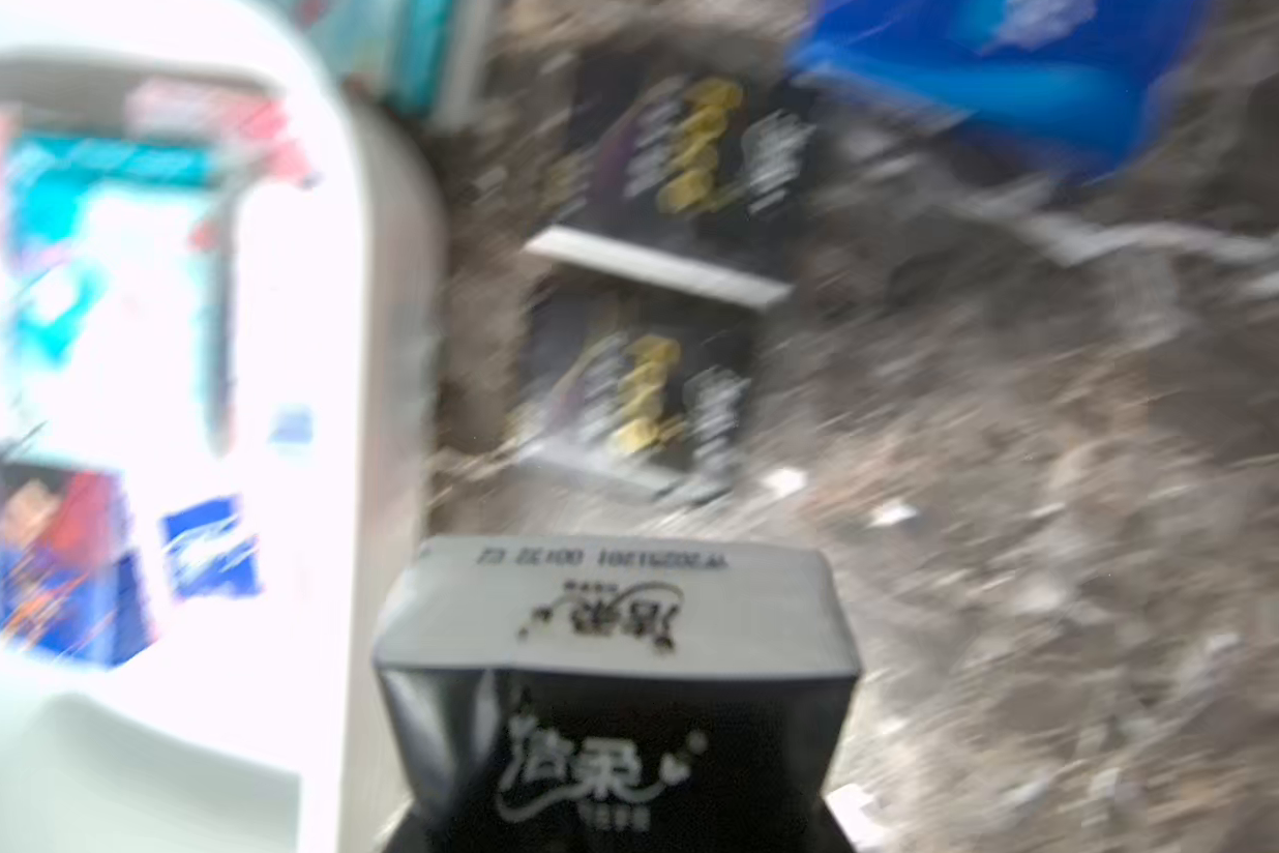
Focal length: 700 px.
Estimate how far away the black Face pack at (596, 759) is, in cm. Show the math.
Actual span ≈ 3.8 cm
Opposite edges: (404, 759), (831, 759)
Apparent span = 831 - 404 = 427 px
Depth = focal length · actual span / apparent span = 700 · 3.8 / 427 = 6.2 cm
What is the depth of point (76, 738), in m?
0.242
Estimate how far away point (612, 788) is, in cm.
6.1
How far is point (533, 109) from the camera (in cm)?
19.5
